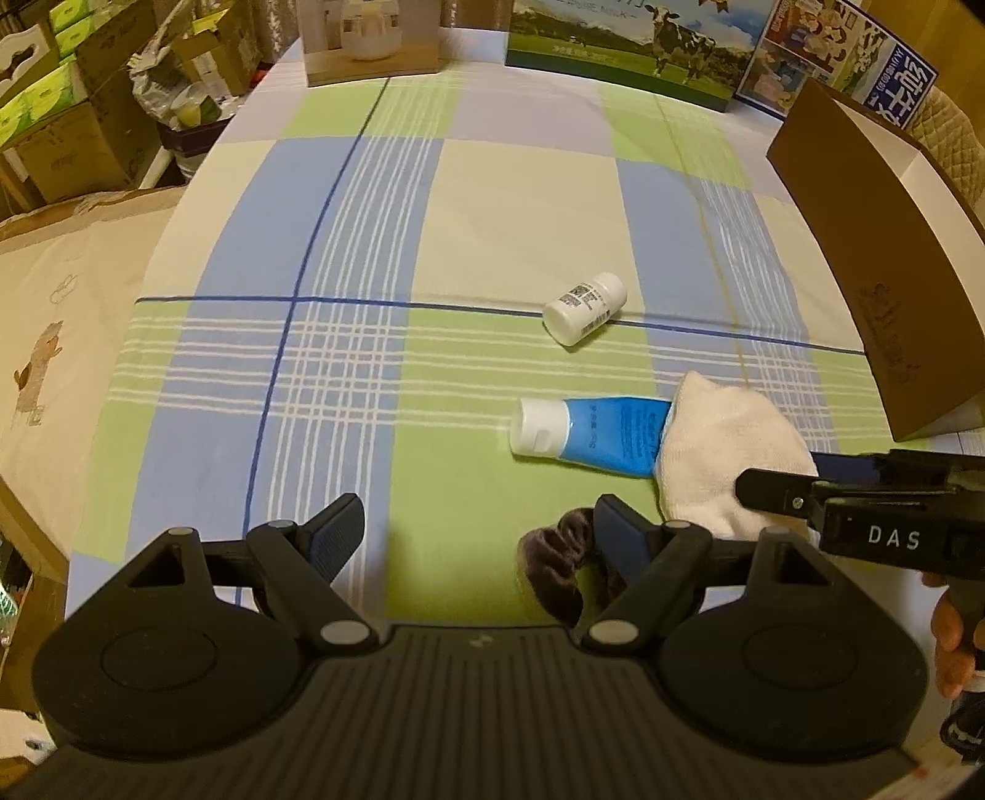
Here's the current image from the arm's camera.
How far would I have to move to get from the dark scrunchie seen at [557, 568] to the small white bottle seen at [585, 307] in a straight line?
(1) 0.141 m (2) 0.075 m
1
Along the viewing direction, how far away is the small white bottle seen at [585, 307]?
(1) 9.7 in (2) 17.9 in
1
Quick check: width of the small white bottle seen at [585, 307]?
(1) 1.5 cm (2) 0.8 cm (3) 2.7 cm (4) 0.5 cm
3
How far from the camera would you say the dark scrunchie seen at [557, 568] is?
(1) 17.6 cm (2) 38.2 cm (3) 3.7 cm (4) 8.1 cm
1
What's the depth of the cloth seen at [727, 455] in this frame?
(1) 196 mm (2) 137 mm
1
